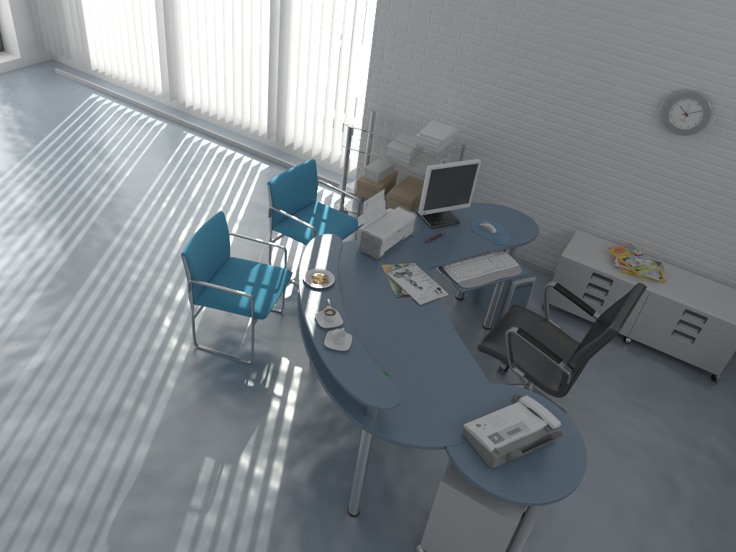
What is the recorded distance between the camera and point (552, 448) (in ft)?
8.90

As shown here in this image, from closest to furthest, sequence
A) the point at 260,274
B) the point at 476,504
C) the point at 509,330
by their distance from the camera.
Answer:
the point at 476,504 < the point at 509,330 < the point at 260,274

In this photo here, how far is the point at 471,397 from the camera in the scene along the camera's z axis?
289 cm

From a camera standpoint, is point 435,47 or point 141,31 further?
point 141,31

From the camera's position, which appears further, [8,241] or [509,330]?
[8,241]

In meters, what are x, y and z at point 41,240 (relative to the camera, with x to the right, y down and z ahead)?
(-2.37, -0.26, 4.63)

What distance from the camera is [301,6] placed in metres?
5.07

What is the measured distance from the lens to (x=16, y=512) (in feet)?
9.84

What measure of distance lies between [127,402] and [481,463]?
2059mm

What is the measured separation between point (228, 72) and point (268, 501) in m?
4.08

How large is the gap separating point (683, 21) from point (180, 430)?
3733 millimetres

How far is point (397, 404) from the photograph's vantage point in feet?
8.60

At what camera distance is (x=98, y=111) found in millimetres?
6344

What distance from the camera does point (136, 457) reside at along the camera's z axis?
10.8ft

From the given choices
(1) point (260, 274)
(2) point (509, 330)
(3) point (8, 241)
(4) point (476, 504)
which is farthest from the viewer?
(3) point (8, 241)

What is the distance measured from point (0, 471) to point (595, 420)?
3.29 meters

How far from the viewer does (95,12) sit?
636 cm

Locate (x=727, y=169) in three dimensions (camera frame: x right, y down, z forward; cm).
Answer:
(228, -67, 404)

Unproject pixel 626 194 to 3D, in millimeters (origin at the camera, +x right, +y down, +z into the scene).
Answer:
(1803, -569, 4447)

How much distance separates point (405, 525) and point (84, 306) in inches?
97.5

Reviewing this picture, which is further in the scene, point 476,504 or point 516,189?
point 516,189

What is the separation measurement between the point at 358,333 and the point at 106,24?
4.90 metres

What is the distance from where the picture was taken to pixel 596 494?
346 centimetres
